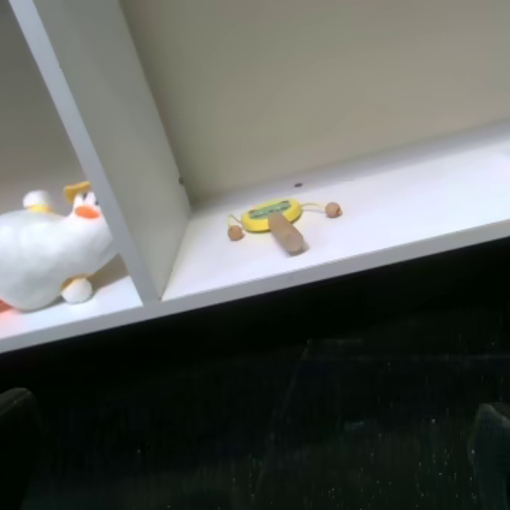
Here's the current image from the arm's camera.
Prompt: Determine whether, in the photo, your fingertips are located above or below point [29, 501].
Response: Above

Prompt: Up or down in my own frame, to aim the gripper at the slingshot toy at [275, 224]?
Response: Down

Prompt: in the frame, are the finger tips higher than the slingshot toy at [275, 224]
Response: No

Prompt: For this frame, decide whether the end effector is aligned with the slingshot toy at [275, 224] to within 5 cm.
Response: No

